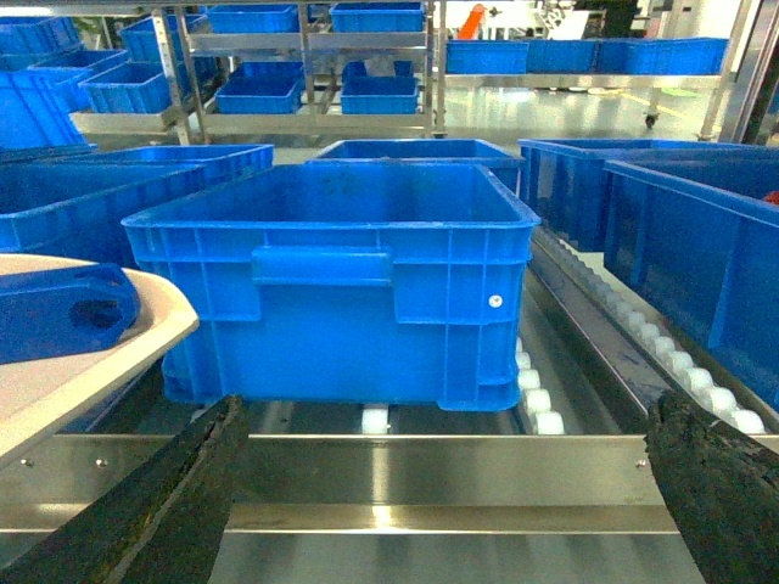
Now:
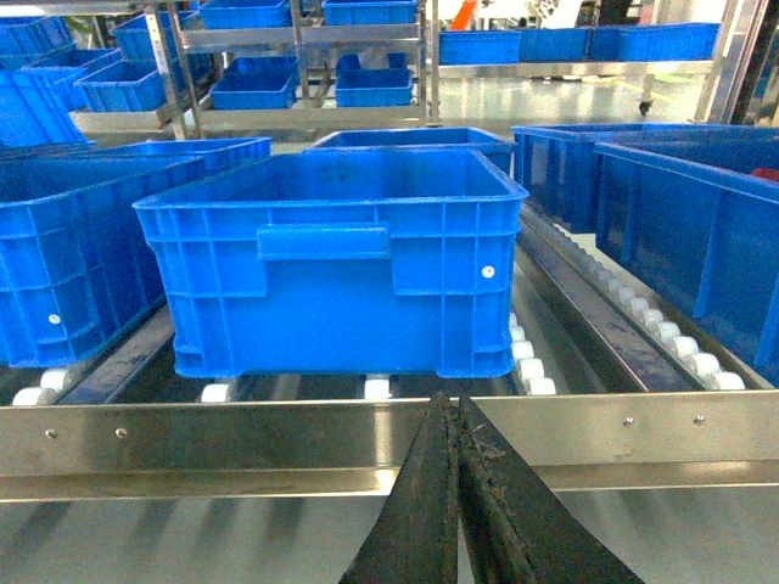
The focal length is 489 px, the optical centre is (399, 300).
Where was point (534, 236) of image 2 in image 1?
[540, 253]
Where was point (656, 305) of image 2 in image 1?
[667, 332]
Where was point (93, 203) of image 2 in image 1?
[84, 215]
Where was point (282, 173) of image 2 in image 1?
[284, 184]
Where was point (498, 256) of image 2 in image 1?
[506, 284]
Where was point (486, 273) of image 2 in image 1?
[493, 302]
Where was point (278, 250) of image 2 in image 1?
[273, 273]
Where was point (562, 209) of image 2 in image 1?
[570, 226]
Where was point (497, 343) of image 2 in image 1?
[503, 376]
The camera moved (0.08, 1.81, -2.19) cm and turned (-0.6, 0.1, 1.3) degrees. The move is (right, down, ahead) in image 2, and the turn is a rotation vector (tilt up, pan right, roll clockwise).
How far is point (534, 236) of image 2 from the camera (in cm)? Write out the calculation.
Same point in image 1: (540, 253)
Lens distortion: small
Corrected for the turn = (540, 253) rotated by (0.6, -0.1, -1.3) degrees = (538, 245)
Disparity in y = 245 - 236 = 9 px, too small to triangulate
Depth by eye ≈ 82.9 cm
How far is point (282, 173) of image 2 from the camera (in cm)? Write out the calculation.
Same point in image 1: (284, 184)
Lens distortion: small
Corrected for the turn = (284, 184) rotated by (0.6, -0.1, -1.3) degrees = (280, 181)
Disparity in y = 181 - 173 = 8 px, too small to triangulate
Depth by eye ≈ 75.6 cm
